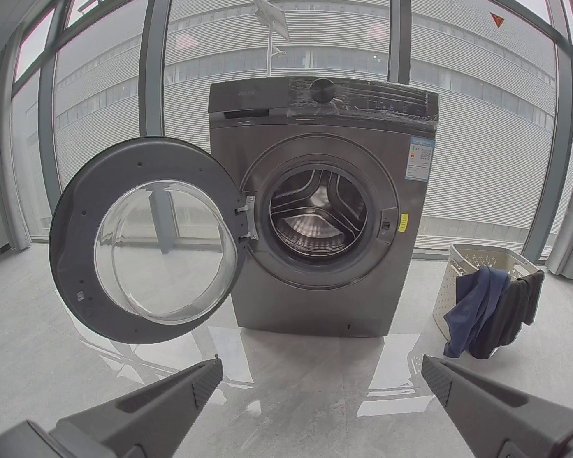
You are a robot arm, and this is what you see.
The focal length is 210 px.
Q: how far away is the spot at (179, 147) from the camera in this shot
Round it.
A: 0.41 meters
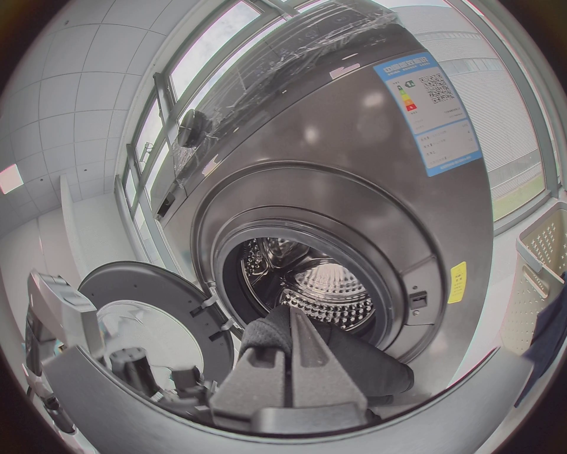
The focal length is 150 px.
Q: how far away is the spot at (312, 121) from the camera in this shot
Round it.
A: 0.13 meters
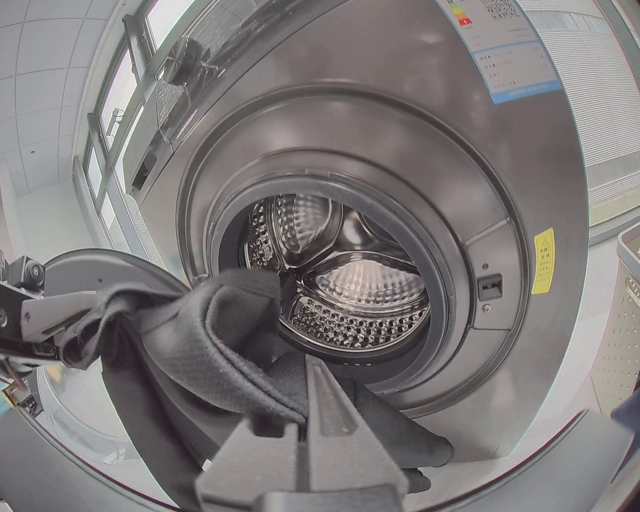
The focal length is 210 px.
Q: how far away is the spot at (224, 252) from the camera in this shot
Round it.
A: 0.28 meters
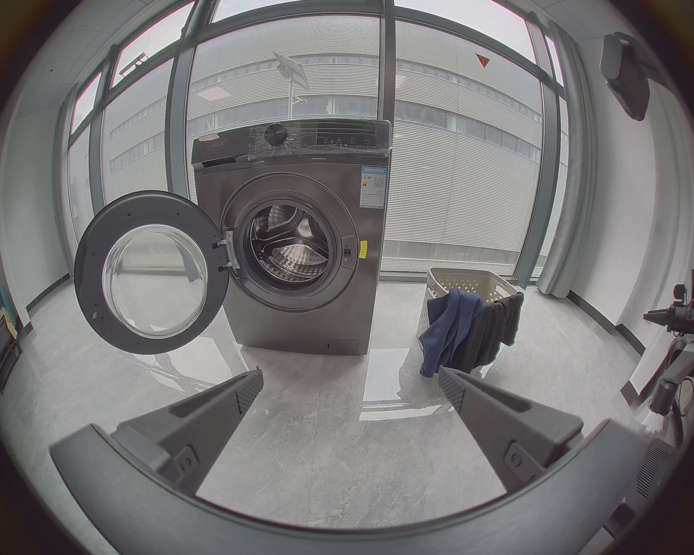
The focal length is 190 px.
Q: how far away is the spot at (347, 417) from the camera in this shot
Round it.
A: 0.53 meters
